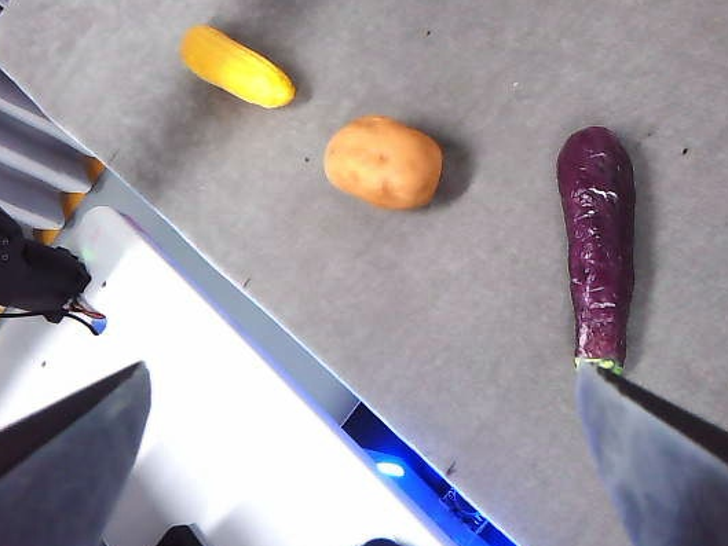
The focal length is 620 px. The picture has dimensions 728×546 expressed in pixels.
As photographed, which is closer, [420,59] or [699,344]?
[699,344]

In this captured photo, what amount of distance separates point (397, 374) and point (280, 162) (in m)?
0.21

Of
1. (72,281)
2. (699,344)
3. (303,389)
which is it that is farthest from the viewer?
(72,281)

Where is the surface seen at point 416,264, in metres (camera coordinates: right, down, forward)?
(0.038, -0.006, 0.448)

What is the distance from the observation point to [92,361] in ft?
1.83

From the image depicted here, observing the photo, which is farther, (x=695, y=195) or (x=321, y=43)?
(x=321, y=43)

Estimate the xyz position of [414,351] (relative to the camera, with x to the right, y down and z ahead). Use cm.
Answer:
(3.5, 5.5, 43.2)

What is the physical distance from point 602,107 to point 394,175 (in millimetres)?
148

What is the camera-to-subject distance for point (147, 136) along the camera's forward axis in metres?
0.60

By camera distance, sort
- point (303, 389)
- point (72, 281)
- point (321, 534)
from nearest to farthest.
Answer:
1. point (321, 534)
2. point (303, 389)
3. point (72, 281)

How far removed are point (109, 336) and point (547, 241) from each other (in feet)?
1.26

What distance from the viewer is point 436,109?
1.549ft

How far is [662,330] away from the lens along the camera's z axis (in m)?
0.37

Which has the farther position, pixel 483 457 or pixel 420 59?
pixel 420 59

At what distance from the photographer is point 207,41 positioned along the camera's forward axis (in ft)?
1.78

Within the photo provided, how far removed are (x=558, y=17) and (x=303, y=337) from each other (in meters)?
0.30

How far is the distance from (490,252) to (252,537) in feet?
0.86

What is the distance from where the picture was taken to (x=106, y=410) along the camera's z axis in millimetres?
109

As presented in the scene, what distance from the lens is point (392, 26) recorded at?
20.05 inches

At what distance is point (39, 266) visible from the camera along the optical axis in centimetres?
53.3

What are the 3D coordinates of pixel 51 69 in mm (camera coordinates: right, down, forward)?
(-350, -229, 698)

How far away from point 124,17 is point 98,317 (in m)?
0.33

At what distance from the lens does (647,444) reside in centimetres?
10.7
